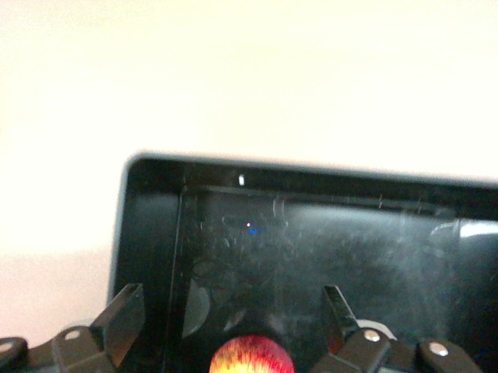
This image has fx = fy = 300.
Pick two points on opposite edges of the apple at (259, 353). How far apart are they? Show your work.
Physical span ≈ 5.6 cm
Edges: (214, 353), (287, 353)
Span in the image = 287 − 214 = 73 px
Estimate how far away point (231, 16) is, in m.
0.290
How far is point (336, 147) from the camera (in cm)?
27.4
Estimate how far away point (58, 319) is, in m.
0.268
